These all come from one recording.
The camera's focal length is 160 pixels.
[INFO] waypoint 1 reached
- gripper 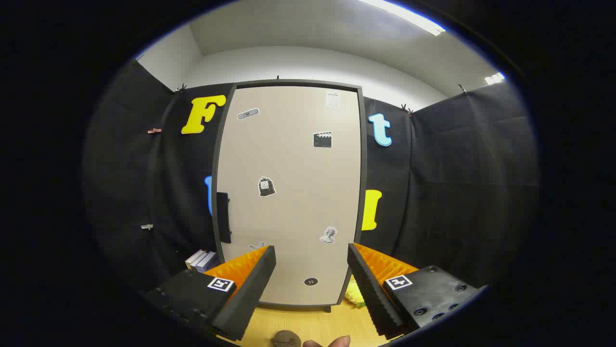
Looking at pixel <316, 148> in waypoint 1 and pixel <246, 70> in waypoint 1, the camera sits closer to pixel <316, 148> in waypoint 1.
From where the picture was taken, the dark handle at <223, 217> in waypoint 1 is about 34.3 cm away.
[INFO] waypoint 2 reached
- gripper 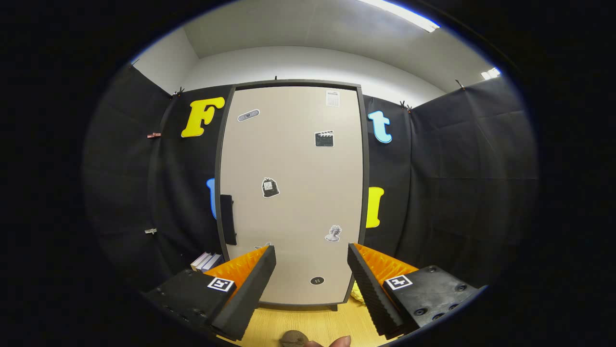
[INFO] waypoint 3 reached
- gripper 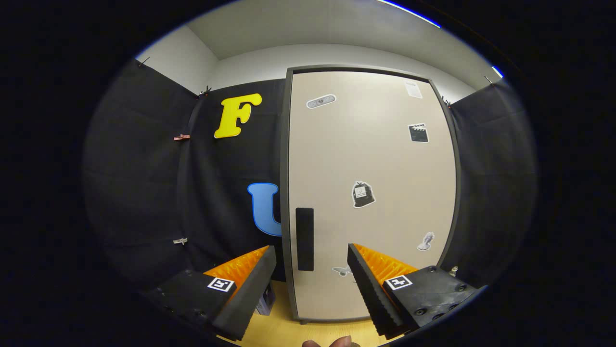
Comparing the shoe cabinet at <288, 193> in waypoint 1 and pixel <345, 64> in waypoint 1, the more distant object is pixel <345, 64> in waypoint 1.
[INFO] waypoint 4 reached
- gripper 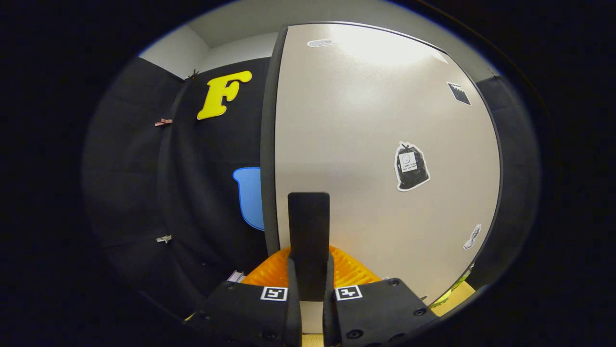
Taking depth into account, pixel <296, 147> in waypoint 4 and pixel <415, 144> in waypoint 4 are 12.5 cm apart.
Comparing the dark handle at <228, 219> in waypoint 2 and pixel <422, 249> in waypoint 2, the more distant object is pixel <422, 249> in waypoint 2.
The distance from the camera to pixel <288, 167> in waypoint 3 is 29.1 cm.
